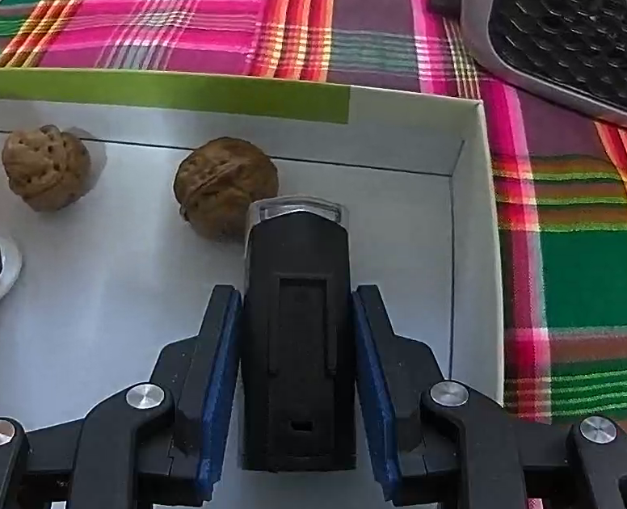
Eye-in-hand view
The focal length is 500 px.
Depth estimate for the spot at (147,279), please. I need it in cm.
Roughly 14.1 cm

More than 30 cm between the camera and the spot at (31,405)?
No

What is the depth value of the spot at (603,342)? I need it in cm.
Roughly 13.2 cm

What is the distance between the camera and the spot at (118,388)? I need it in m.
Roughly 0.126 m

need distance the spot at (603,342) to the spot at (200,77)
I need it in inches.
Roughly 5.6 in

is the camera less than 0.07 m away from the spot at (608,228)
No

